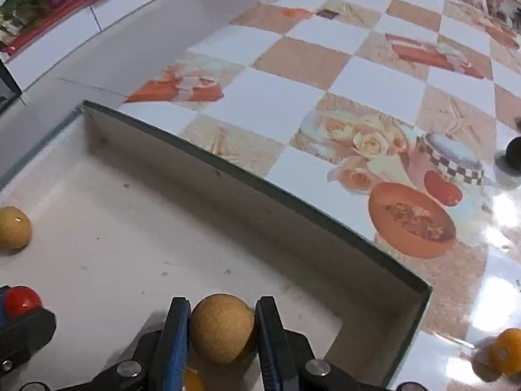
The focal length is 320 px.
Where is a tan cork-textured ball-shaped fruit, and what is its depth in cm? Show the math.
Position in the image: (222, 330)
Endpoints: (190, 316), (249, 340)
Apparent size = √((249 - 190)² + (340 - 316)²) = 64 px
Physical size ≈ 2.2 cm
Distance from the camera = focal length × physical size / apparent size = 320 × 2.2 / 64 = 11.0 cm
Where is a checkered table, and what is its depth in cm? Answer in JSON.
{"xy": [385, 79], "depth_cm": 20.4}
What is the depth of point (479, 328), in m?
0.111
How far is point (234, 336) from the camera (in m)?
0.103
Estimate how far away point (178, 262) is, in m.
0.149
